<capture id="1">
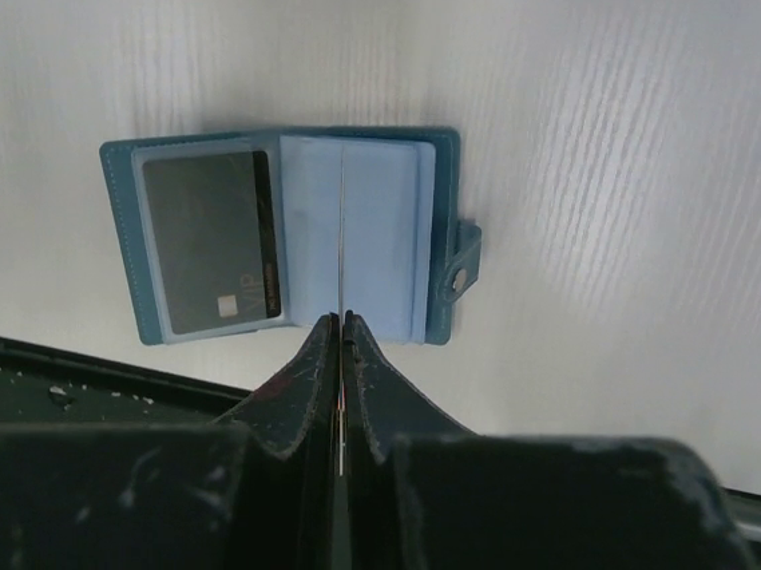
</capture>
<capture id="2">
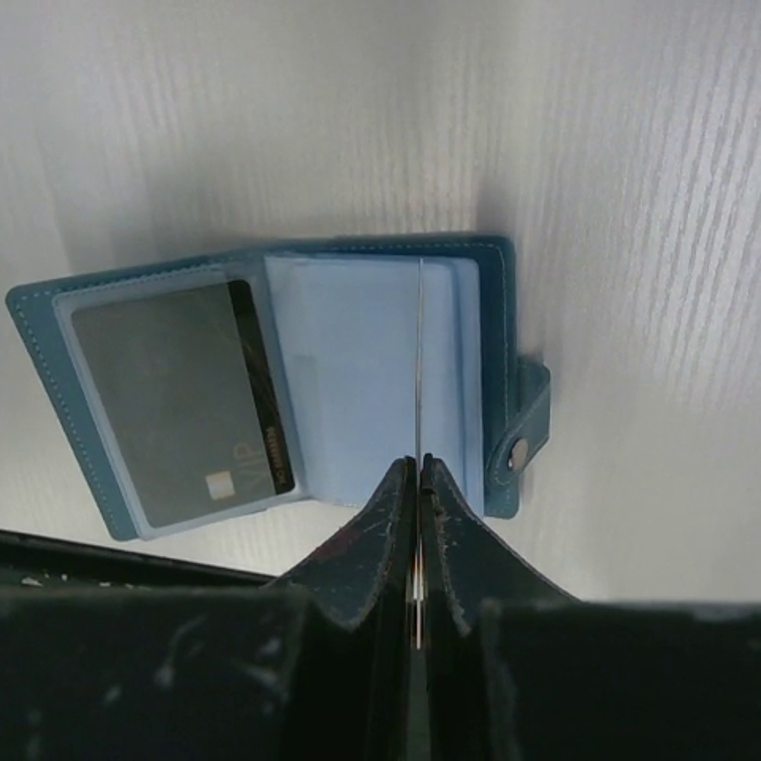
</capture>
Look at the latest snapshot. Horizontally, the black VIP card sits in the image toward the left.
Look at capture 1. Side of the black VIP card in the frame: left.
